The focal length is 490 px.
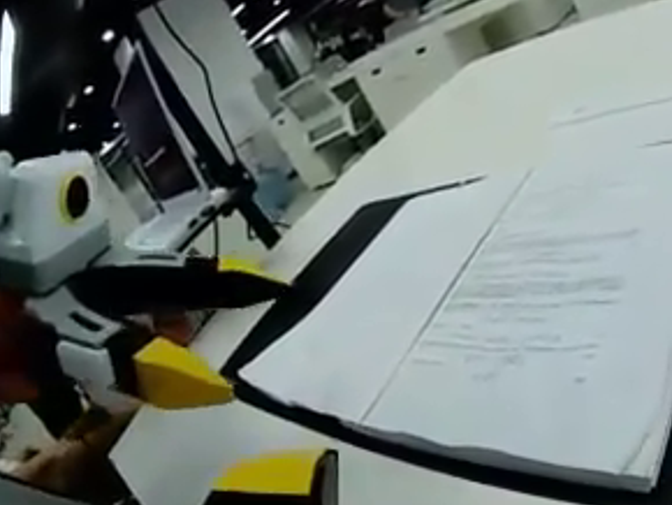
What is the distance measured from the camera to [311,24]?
5.277 m

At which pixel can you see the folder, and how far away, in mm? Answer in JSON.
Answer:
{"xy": [534, 293], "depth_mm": 294}

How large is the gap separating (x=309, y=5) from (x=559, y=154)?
5573 mm

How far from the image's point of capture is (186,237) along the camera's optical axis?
2.163ft

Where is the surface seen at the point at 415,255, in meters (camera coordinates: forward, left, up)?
(0.449, -0.074, -0.003)

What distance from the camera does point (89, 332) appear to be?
227mm

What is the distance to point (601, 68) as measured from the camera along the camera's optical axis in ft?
1.964

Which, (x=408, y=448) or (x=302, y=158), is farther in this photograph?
(x=302, y=158)

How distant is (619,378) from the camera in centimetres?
19.9

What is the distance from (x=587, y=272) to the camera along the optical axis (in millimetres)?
275

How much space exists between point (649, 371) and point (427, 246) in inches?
10.82

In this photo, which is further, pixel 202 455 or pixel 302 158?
pixel 302 158

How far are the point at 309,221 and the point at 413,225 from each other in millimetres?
311

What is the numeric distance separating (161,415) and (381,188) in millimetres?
432

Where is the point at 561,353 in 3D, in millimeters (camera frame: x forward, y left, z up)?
(238, -118, -55)

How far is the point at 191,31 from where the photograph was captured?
4.411m

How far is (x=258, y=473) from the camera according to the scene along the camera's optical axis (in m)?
0.097

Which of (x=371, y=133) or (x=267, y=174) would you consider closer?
(x=371, y=133)
